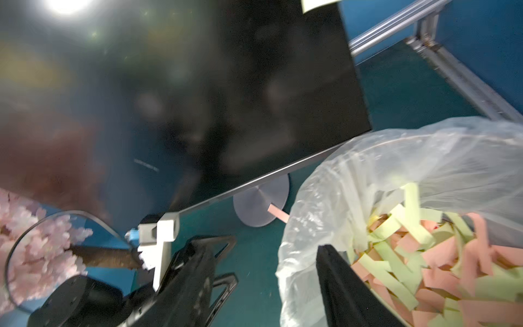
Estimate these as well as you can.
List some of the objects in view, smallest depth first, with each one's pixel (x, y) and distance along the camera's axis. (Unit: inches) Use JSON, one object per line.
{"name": "clear plastic bag", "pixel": [463, 165], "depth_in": 6.6}
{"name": "black monitor", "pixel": [239, 95], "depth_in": 8.5}
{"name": "pink paper strip", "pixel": [469, 259], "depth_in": 9.0}
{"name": "pink paper strip", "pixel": [429, 297], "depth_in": 9.1}
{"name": "pink paper strip", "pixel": [436, 278], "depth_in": 9.2}
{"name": "pink paper strip", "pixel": [444, 253], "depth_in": 9.6}
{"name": "green paper strip", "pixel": [463, 227], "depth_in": 9.7}
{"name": "green paper strip", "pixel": [403, 293], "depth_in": 9.7}
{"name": "pink paper strip", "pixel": [382, 290], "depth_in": 10.3}
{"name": "pink paper strip", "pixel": [430, 225], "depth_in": 10.5}
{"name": "green paper strip", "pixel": [428, 214], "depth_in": 10.5}
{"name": "pink paper strip", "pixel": [407, 242], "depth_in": 10.7}
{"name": "metal frame", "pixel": [385, 33], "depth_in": 18.5}
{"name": "pink paper strip", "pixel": [273, 209], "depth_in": 19.8}
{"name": "round metal disc", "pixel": [251, 205], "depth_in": 21.6}

